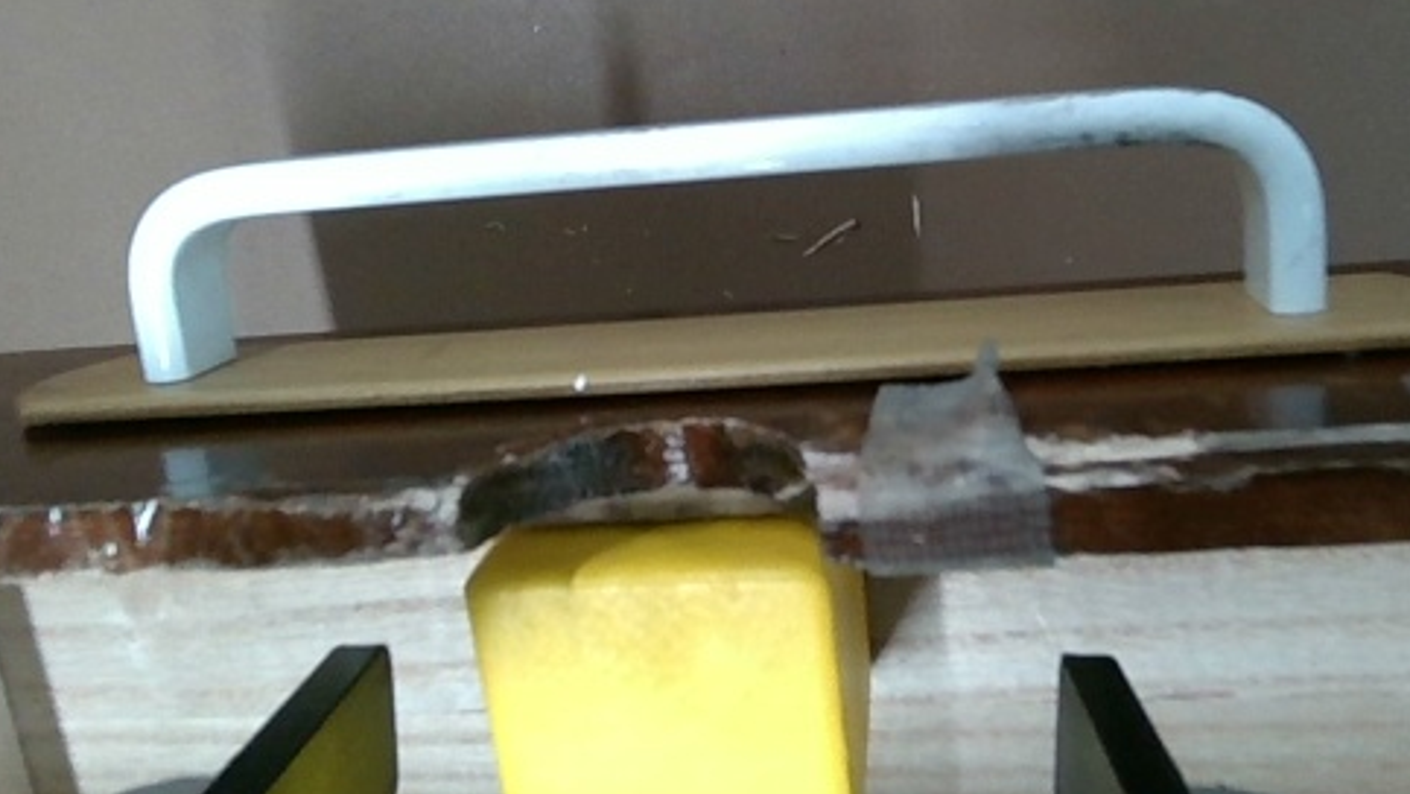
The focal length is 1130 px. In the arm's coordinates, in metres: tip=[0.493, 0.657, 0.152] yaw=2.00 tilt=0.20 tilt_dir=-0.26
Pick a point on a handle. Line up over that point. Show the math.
Handle: pixel (176, 252)
Going straight down, the gripper lands at: (735, 681)
Gap right in the image ≈ -0.081 m
Gap up in the image ≈ 0.061 m
Image right, in the arm's axes = (cos(yaw), sin(yaw)) = (cos(2.00), sin(2.00)) = (-0.416, 0.909)
Image up, in the arm's axes = (-sin(yaw), cos(yaw)) = (-0.909, -0.416)
Move = gap right × image right + gap up × image up = -0.081 × (-0.416, 0.909) + 0.061 × (-0.909, -0.416) = (-0.022, -0.099) m
Goal = tip + move = (0.493, 0.657) + (-0.022, -0.099) = (0.471, 0.558) m
Length of the move = √((-0.022)² + (-0.099)²) = 0.101 m
Lined up before the move (within 0.02 m)? 0.101 ≥ 0.02, so no
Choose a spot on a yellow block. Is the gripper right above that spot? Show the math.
Yellow block: pixel (675, 667)
Going straight down, the gripper lands at: (735, 681)
Gap right in the image ≈ -0.006 m
Gap up in the image ≈ 0.011 m
Image right, in the arm's axes = (cos(yaw), sin(yaw)) = (cos(2.00), sin(2.00)) = (-0.416, 0.909)
Image up, in the arm's axes = (-sin(yaw), cos(yaw)) = (-0.909, -0.416)
Move = gap right × image right + gap up × image up = -0.006 × (-0.416, 0.909) + 0.011 × (-0.909, -0.416) = (-0.008, -0.010) m
Goal = tip + move = (0.493, 0.657) + (-0.008, -0.010) = (0.485, 0.647) m
Length of the move = √((-0.008)² + (-0.010)²) = 0.013 m
Lined up (within 0.02 m)? 0.013 < 0.02, so yes
